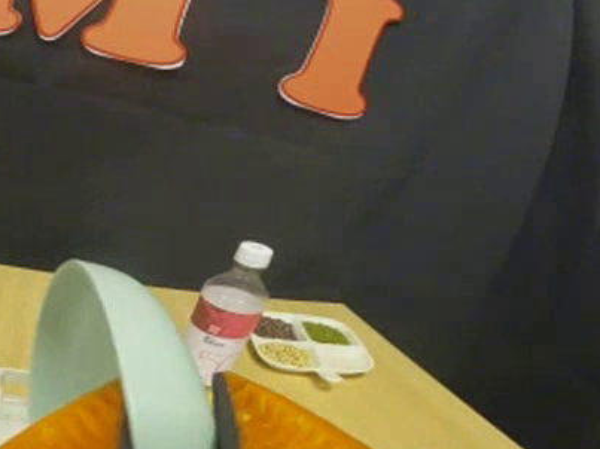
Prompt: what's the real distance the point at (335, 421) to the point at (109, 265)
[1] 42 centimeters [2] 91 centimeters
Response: 1

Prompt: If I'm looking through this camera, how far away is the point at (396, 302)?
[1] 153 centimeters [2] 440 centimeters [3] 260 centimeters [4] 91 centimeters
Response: 4

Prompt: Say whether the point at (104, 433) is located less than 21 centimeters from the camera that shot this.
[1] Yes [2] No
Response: 1

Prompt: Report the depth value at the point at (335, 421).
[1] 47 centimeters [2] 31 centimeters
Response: 1

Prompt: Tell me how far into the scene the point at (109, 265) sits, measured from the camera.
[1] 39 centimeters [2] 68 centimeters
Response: 2

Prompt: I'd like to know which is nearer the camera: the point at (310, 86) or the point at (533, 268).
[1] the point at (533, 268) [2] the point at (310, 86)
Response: 2

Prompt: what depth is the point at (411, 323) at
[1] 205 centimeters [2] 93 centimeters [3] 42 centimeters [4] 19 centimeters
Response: 2

